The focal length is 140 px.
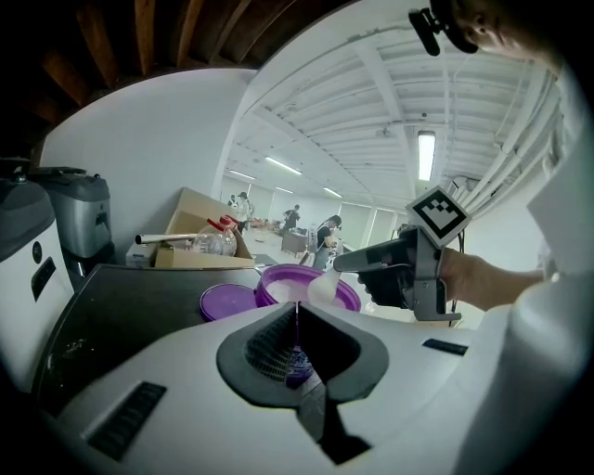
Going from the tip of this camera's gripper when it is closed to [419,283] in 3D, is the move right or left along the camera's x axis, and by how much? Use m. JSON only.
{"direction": "right", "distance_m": 0.133}

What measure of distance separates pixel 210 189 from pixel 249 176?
429.0cm

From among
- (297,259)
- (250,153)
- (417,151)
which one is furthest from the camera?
(297,259)

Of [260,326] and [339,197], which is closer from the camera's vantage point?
[260,326]

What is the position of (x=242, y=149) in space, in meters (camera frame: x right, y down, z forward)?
(-1.452, -2.315, 3.371)

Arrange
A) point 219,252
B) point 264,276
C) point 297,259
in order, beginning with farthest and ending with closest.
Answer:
point 297,259 → point 219,252 → point 264,276

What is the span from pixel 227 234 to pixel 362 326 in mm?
801

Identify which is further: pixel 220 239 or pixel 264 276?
pixel 220 239

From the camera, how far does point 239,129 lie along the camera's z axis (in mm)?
2395

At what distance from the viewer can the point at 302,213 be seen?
16.808 ft

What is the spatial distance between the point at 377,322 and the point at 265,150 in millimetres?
4012

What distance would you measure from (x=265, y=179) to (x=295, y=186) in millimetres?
1122

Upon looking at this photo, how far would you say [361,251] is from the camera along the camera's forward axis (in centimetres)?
18.0

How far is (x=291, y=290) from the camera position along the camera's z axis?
26.6 cm

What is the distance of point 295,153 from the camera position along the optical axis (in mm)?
3140

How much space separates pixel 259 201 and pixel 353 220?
359.6 centimetres

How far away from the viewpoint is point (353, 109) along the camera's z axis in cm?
135.8

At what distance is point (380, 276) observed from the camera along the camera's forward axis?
17.6 centimetres

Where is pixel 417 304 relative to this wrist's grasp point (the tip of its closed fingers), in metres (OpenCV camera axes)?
(0.134, 0.029, 0.014)

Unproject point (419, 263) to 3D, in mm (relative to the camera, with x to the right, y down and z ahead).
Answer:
(132, 32, 121)

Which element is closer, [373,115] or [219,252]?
[219,252]

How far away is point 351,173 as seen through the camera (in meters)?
3.507

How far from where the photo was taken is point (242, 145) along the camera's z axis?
318.4 centimetres

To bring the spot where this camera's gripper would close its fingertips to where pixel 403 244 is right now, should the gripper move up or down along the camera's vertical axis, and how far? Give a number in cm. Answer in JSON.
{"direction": "up", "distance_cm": 4.1}

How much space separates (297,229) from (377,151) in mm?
3498

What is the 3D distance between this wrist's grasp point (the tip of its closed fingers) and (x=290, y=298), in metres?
0.154

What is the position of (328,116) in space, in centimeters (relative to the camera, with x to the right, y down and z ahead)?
(46.5, -170.7, 165.2)
